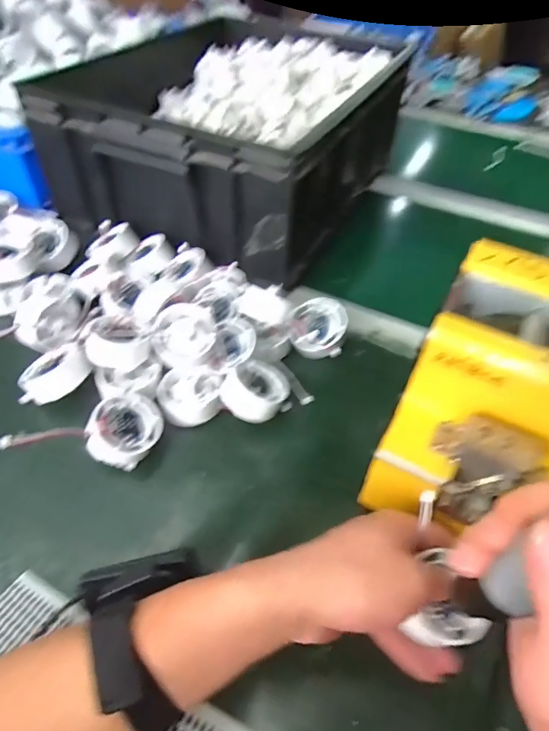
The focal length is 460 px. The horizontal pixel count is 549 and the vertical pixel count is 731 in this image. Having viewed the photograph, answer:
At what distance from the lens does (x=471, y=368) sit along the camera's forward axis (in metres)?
0.294

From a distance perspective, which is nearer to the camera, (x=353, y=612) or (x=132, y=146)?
(x=353, y=612)

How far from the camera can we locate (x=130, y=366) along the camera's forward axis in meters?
0.407

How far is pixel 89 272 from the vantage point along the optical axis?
512mm

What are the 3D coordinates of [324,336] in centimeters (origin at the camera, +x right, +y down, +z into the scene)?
(5.0, -3.0, 46.4)

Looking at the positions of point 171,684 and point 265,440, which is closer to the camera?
point 171,684

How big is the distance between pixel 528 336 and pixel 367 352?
0.178m

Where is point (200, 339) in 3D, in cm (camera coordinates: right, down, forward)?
(-6.9, -2.4, 42.8)

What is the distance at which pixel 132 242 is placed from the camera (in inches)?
21.78

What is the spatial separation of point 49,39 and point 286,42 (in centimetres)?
33.3

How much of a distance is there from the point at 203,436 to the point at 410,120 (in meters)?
0.810

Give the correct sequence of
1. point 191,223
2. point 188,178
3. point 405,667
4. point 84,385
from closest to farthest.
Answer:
point 405,667, point 84,385, point 188,178, point 191,223

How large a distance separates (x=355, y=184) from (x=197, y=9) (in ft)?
2.762

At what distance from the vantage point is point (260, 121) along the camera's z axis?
0.611 m

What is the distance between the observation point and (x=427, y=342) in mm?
299

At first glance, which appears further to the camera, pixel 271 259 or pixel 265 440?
pixel 271 259

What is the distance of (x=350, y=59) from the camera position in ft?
2.177

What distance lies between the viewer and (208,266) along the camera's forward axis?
1.697 ft

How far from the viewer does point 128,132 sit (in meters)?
0.466

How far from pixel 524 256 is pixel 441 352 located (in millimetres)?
116

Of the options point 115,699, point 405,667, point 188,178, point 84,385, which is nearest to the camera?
point 115,699

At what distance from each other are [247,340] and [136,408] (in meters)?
0.120

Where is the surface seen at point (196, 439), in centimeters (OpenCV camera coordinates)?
(-6.9, 6.6, 40.8)
